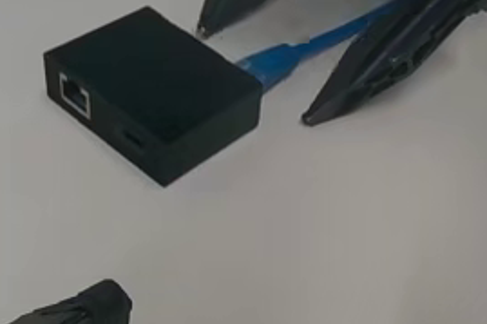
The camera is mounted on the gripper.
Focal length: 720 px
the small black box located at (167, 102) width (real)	6cm
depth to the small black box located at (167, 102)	22cm
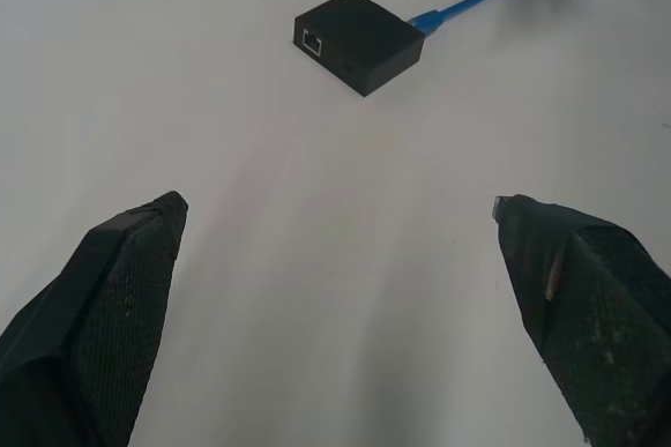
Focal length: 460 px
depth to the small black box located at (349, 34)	23cm
